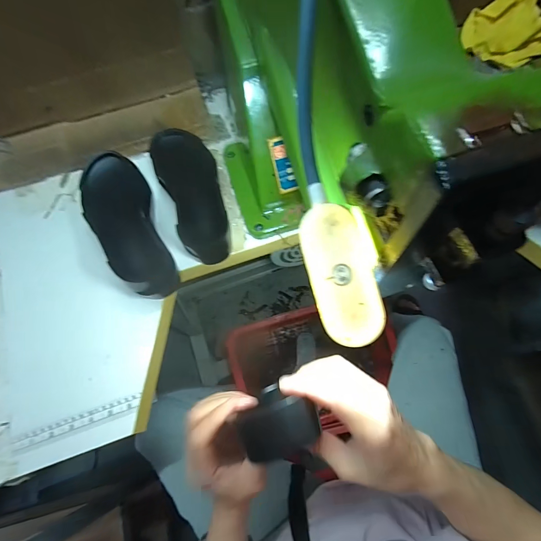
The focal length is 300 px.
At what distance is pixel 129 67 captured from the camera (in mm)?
583

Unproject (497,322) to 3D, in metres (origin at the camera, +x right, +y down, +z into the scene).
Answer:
(0.719, 0.168, 0.879)

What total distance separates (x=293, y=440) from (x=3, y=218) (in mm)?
579

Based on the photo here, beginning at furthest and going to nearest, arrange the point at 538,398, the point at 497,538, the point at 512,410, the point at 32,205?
the point at 512,410
the point at 538,398
the point at 32,205
the point at 497,538

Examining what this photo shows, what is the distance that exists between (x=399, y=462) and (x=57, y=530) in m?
0.59

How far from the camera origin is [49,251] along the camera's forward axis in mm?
510

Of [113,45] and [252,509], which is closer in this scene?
[252,509]

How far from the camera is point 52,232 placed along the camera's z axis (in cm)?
52.3

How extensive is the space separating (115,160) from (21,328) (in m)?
0.29

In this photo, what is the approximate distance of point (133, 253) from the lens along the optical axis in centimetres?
43.6

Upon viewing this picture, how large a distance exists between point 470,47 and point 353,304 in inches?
28.21

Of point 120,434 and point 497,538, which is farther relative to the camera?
point 120,434

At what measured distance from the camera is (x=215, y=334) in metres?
1.07

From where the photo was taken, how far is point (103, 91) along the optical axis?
1.951ft

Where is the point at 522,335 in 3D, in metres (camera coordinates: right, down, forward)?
(0.986, 0.255, 1.070)

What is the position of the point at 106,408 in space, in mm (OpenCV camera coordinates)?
(-217, 189, 409)

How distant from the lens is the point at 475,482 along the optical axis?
9.54 inches

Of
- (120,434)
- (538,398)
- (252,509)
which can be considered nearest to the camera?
(120,434)

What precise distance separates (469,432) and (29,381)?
0.70 m

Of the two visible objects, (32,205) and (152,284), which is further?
(32,205)

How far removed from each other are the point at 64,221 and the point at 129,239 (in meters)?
0.17

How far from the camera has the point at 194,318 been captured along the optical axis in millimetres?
1054

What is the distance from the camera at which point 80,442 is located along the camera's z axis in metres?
0.40
